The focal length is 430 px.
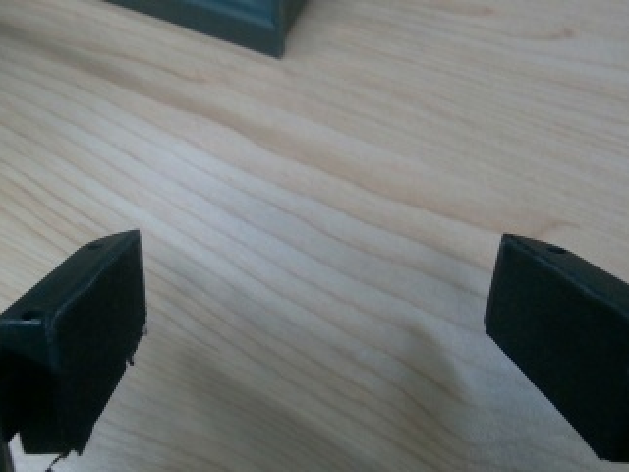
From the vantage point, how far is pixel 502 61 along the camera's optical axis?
7.05 inches

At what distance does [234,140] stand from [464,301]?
9.2 cm

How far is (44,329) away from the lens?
57 mm

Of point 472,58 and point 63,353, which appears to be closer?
point 63,353

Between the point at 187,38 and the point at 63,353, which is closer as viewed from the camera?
the point at 63,353

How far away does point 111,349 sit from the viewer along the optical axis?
7.5 cm

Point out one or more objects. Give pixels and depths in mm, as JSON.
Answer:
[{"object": "basket", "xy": [240, 24], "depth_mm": 168}]

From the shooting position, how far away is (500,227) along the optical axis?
14.1 cm

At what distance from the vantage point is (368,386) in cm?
11.3

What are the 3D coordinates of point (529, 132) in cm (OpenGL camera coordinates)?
(7.7, 3.7, -16.1)

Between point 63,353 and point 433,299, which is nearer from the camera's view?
point 63,353

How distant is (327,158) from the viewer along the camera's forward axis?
0.150 m

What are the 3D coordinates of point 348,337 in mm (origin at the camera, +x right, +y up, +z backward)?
(9, -28, -119)

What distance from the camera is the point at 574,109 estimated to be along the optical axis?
0.168 m

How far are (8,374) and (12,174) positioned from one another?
0.108 m

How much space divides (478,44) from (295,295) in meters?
0.135

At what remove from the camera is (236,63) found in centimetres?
17.1

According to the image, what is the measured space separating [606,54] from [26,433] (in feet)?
0.749
